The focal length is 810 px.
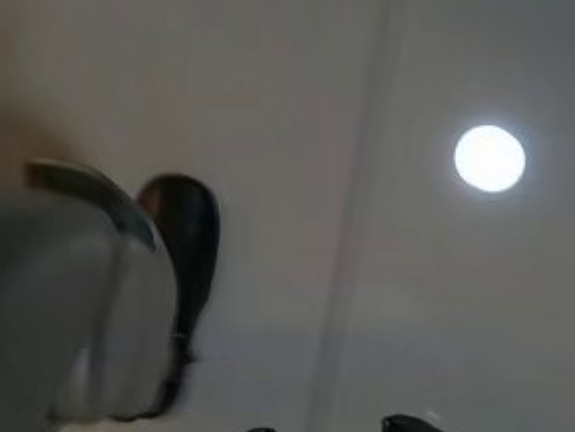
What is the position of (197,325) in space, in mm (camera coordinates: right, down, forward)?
(-73, 87, 645)

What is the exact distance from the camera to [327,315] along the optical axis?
643 millimetres

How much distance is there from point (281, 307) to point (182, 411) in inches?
4.72

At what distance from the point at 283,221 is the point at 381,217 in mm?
76

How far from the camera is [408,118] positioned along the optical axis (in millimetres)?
621

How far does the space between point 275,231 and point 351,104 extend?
0.369ft

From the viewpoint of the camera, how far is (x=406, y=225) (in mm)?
630

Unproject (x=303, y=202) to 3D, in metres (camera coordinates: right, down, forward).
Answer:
(0.012, -0.011, 0.633)

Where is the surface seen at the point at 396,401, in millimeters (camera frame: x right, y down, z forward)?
(89, 150, 649)

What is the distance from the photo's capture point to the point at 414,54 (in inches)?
24.22

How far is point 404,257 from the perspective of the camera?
633 mm

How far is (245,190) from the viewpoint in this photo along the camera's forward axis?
0.634 metres

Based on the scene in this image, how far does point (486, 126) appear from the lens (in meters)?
0.621

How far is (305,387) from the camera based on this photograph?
0.652 m

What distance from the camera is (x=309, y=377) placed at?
0.651 metres
